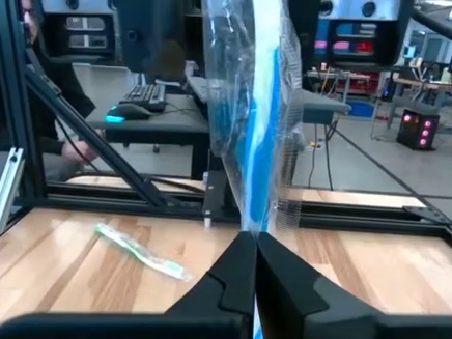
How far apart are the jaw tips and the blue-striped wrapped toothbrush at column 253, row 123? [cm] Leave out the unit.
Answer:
4.2
